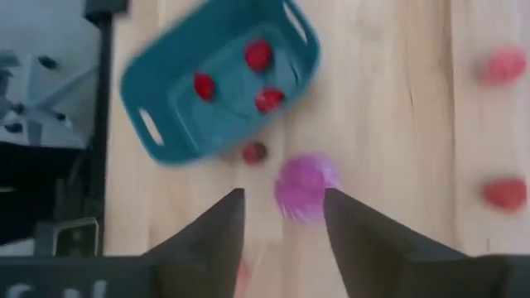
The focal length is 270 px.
The straight-line distance between the gripper tips and the magenta-purple ball is 0.094 meters.
